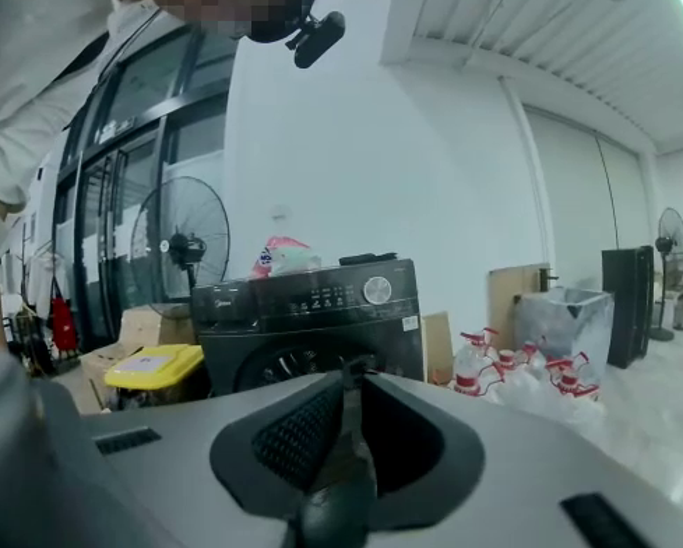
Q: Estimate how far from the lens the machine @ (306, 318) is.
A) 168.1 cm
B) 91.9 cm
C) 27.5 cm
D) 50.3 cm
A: D
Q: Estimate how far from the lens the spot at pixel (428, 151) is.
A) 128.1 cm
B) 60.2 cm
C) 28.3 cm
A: A
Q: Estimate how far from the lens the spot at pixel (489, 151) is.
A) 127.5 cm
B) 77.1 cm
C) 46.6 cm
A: A
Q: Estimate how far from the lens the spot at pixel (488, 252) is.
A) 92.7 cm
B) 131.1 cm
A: B
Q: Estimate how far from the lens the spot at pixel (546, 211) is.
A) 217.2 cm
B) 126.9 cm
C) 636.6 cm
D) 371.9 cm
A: B
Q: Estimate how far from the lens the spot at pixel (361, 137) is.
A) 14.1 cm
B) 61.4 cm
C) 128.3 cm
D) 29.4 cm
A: C
